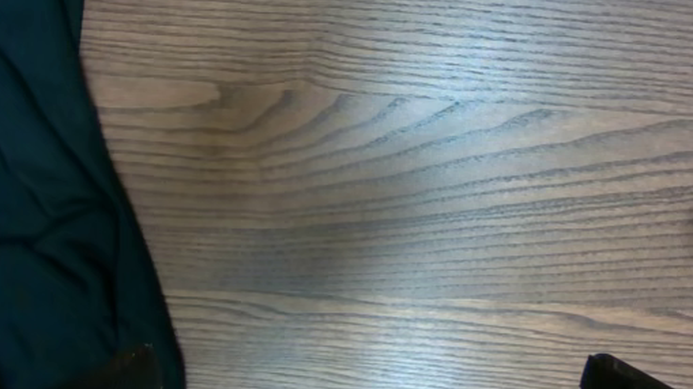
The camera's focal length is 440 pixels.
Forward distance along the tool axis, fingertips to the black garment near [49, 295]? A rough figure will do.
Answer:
14 cm along the approach axis.
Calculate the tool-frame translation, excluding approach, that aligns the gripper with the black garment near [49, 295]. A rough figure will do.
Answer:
It's 19 cm left and 8 cm down in the gripper's frame.
